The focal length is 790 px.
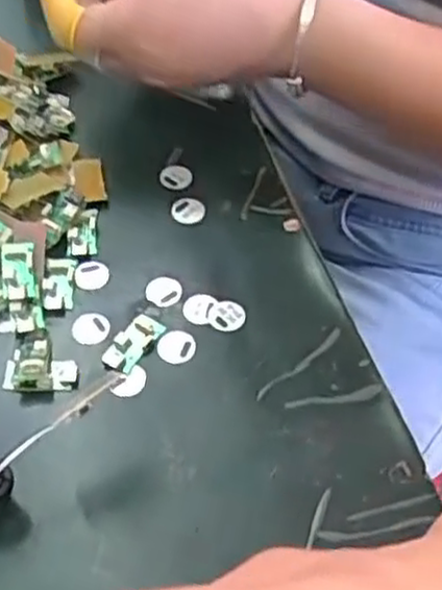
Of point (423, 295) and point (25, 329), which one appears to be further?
point (423, 295)

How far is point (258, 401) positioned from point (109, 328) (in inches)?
3.03

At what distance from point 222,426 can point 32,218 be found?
0.467 ft

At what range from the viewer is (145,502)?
0.310 m

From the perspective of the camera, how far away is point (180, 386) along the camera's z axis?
33.9cm

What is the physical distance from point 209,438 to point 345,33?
8.06 inches

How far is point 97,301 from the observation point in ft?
1.206

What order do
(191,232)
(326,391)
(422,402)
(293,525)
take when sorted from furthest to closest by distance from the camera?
(422,402) → (191,232) → (326,391) → (293,525)

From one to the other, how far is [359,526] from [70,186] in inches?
8.70

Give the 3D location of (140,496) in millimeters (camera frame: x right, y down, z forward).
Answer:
(-33, 81, 312)

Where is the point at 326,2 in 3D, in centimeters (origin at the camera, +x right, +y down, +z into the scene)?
(5.1, -13.9, 38.5)

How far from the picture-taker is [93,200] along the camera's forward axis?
0.402 meters

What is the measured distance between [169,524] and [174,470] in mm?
23

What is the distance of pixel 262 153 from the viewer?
1.396ft

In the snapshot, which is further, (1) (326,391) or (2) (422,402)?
(2) (422,402)

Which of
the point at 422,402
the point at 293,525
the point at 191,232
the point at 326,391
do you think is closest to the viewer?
the point at 293,525

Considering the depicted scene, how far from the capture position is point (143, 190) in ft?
1.356

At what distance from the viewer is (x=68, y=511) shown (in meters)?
0.309

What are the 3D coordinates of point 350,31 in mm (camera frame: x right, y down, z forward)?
(62, -126, 385)

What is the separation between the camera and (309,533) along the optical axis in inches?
11.88

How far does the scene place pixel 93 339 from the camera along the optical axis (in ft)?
1.162

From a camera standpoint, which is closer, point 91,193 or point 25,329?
point 25,329

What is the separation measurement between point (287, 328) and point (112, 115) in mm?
160
